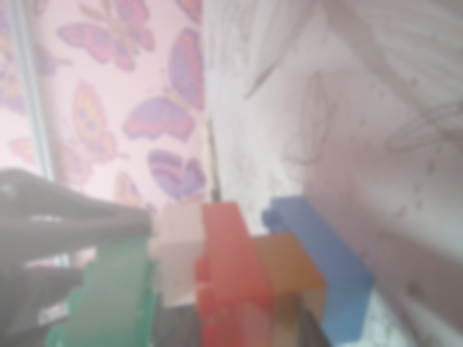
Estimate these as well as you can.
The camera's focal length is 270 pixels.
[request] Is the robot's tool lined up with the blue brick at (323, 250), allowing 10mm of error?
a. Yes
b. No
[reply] b.
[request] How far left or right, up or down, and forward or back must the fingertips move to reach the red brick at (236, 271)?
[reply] Left: 5mm, up: 15mm and forward: 10mm.
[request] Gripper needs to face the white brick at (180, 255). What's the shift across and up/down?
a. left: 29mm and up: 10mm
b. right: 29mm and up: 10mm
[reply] a.
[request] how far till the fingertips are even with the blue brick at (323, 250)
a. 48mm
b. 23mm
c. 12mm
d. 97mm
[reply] b.
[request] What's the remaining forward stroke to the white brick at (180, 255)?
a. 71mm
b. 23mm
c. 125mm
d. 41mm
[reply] b.
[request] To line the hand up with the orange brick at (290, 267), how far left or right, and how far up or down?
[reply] Right: 15mm and up: 14mm.
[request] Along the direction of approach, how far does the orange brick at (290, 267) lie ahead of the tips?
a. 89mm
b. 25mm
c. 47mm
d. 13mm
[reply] d.
